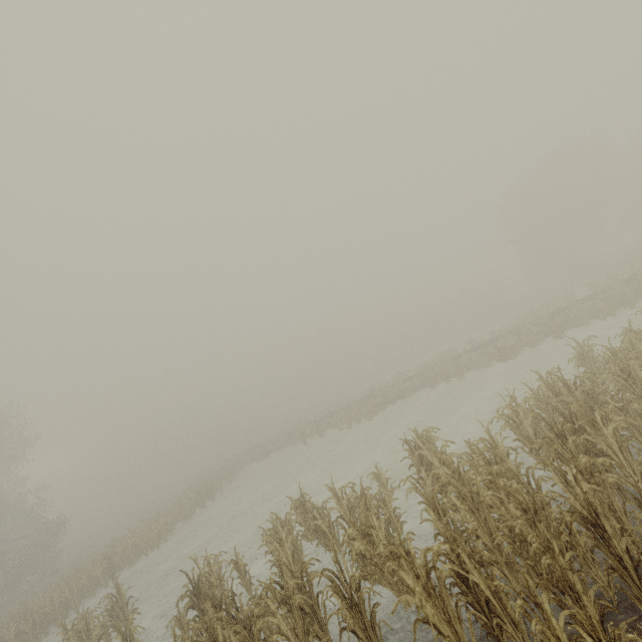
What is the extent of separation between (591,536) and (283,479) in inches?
861

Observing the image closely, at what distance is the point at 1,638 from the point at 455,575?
24270 mm

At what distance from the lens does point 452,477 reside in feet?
23.0

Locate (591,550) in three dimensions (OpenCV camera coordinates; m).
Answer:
(3.73, 3.17, 4.43)

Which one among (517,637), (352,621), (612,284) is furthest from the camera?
(612,284)

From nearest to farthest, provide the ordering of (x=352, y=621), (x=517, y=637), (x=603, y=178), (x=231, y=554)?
(x=517, y=637) → (x=352, y=621) → (x=231, y=554) → (x=603, y=178)

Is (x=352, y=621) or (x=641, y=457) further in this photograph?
(x=641, y=457)

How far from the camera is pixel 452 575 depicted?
15.8ft

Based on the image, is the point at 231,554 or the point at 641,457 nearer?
the point at 641,457

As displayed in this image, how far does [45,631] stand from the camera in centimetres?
1639

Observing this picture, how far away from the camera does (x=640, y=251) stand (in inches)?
997

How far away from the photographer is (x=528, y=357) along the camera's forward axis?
20.4m

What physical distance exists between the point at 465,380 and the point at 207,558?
19.7 m

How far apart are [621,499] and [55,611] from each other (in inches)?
988

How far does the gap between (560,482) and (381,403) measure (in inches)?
856

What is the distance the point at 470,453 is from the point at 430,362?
2571cm

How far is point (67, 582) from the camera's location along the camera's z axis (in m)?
18.6

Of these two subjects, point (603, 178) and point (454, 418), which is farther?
point (603, 178)
